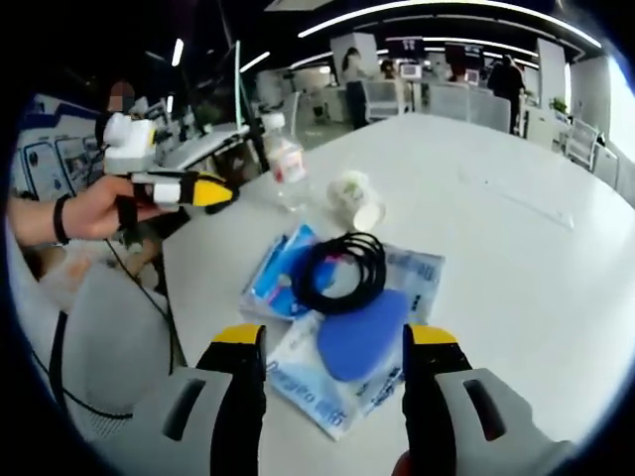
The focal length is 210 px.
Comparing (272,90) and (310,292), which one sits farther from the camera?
(272,90)

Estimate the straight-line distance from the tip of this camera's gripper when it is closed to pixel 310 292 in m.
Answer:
0.10

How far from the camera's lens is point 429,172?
412 mm

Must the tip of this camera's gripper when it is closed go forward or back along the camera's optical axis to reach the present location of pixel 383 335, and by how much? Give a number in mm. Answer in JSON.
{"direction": "forward", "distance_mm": 54}

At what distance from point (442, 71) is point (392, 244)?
3732 mm

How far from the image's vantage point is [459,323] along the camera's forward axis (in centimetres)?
17.5

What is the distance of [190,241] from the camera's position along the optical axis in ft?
1.28

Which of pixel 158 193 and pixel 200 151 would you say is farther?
pixel 200 151

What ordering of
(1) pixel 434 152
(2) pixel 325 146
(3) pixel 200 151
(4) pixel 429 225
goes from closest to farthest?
(4) pixel 429 225 < (3) pixel 200 151 < (1) pixel 434 152 < (2) pixel 325 146

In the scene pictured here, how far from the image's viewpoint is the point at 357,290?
0.710 ft

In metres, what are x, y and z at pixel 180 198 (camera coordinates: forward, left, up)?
(0.193, 0.168, 0.038)

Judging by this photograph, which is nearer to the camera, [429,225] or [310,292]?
[310,292]

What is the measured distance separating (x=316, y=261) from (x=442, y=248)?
0.558ft

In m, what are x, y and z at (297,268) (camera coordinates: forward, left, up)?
(0.259, 0.039, -0.045)

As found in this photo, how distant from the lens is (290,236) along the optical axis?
0.33m

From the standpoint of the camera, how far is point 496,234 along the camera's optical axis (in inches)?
9.69

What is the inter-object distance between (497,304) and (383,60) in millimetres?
2962

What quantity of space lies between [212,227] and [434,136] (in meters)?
0.70

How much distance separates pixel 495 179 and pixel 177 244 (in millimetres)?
738

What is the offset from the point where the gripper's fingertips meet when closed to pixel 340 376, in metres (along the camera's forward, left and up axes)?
(0.031, 0.000, -0.076)

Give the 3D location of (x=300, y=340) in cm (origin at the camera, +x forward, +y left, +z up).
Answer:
(19.3, 2.9, -11.1)

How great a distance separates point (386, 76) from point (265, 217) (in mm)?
2682

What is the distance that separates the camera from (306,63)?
3.64m

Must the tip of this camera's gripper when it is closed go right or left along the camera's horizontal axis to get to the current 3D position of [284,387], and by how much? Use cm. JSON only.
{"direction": "left", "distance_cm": 5.0}

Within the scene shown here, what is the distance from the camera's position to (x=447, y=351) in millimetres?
67

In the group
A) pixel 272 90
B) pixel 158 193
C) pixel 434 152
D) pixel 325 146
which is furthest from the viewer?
pixel 272 90

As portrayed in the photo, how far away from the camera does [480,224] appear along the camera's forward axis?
0.883ft
